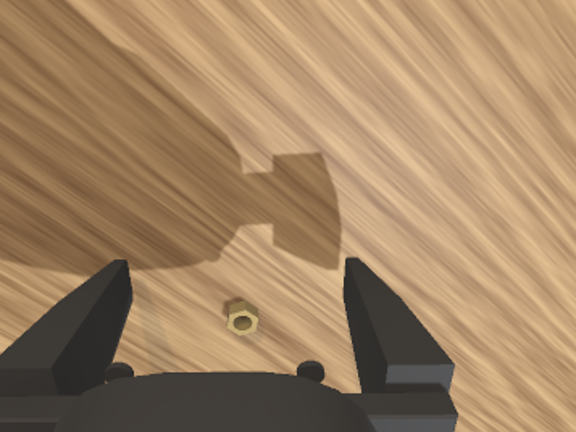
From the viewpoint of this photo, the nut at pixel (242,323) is 6.0 in away.
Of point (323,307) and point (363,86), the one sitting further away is point (323,307).
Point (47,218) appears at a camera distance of 5.1 in.
